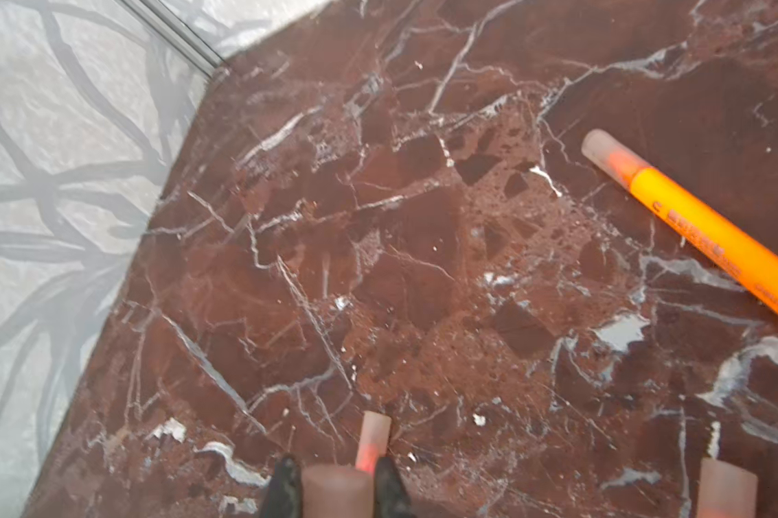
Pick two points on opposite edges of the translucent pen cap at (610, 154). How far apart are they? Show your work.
Real size ≈ 3.2 cm
Opposite edges: (585, 135), (635, 174)
Size in the image = √((635 − 585)² + (174 − 135)²) = 63 px
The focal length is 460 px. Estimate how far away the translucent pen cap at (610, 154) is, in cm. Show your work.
Distance from the camera = focal length × real size ÷ size in the image = 460 × 3.2 ÷ 63 = 23.4 cm
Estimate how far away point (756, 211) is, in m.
0.20
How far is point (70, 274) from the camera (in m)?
0.61
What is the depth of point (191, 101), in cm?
75.8
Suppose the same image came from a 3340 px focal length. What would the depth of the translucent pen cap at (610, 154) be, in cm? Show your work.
Distance from the camera = focal length × real size ÷ size in the image = 3340 × 3.2 ÷ 63 = 169.7 cm
